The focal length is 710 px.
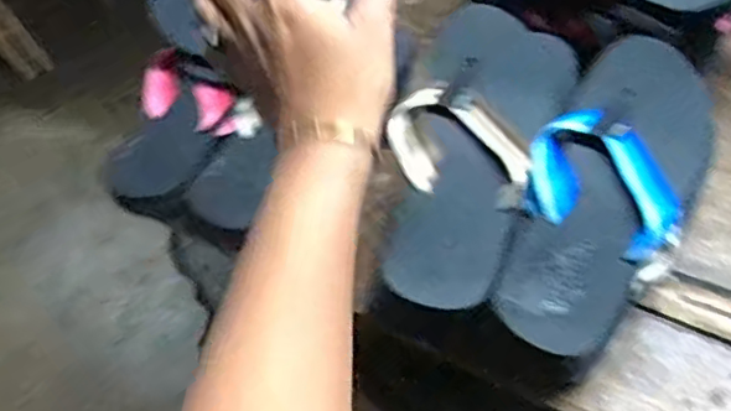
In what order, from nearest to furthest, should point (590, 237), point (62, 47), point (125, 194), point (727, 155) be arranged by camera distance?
1. point (590, 237)
2. point (727, 155)
3. point (125, 194)
4. point (62, 47)

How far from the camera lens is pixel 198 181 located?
63.2cm

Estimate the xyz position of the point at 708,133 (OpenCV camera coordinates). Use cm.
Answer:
(25.4, -5.3, 49.7)

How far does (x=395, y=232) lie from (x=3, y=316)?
124.4 cm

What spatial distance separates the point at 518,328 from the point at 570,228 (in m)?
0.07

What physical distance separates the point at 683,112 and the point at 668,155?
0.04 metres

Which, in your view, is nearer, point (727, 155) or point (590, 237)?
point (590, 237)

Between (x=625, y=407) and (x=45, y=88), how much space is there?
1647 millimetres

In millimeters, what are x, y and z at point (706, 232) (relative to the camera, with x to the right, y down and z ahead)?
(272, 22, 539)

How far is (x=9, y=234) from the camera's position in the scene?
1544 millimetres

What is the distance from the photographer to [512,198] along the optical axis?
0.47m

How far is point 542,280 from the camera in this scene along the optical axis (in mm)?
449

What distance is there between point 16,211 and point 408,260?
4.248 feet

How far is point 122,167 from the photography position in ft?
2.10

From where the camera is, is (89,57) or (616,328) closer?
(616,328)

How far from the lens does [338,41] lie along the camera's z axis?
1.315 feet

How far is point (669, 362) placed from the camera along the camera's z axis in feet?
1.65

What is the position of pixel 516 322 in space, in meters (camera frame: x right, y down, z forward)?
(0.095, 0.073, 0.441)

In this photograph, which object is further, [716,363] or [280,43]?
[716,363]

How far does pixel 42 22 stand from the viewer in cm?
175.1

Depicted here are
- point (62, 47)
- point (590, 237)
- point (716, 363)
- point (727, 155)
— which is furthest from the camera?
point (62, 47)

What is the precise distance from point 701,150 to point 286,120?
30.8 cm

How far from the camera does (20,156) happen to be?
62.23 inches
